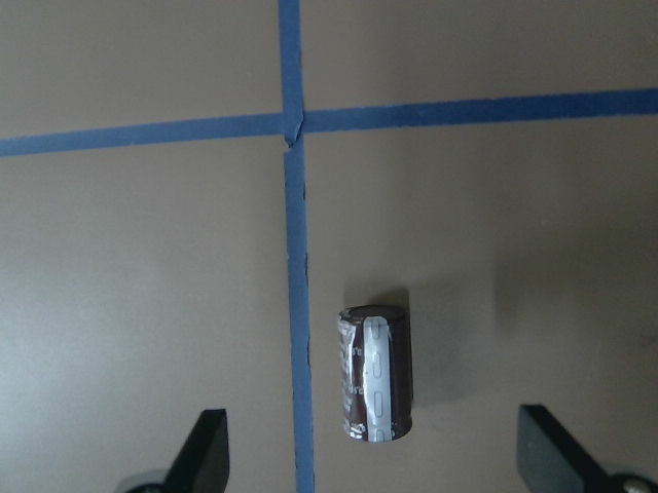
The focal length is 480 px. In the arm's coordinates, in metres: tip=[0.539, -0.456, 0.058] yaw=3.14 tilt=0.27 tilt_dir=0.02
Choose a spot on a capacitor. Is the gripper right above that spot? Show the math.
Capacitor: pixel (377, 375)
Spot straight below the gripper: (384, 381)
Gap right in the picture ≈ -0.003 m
Gap up in the picture ≈ 0.002 m
Picture right, in the arm's axes = (cos(yaw), sin(yaw)) = (cos(3.14), sin(3.14)) = (-1.000, 0.002)
Picture up, in the arm's axes = (-sin(yaw), cos(yaw)) = (-0.002, -1.000)
Move = gap right × picture right + gap up × picture up = -0.003 × (-1.000, 0.002) + 0.002 × (-0.002, -1.000) = (0.003, -0.002) m
Target = tip + move = (0.539, -0.456) + (0.003, -0.002) = (0.542, -0.458) m
Length of the move = √(0.003² + (-0.002)²) = 0.004 m
Lined up (within 0.02 m)? 0.004 < 0.02, so yes
